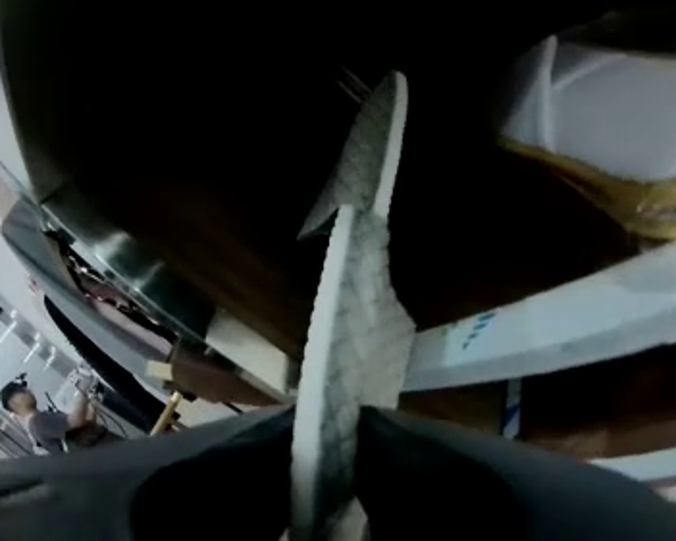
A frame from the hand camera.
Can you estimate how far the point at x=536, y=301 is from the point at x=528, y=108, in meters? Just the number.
0.128
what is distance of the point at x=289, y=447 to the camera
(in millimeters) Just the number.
89
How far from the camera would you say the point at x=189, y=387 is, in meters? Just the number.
0.238
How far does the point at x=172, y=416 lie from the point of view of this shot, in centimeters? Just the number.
76.2
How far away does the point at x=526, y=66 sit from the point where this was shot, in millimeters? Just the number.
154
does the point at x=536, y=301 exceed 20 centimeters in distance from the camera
no
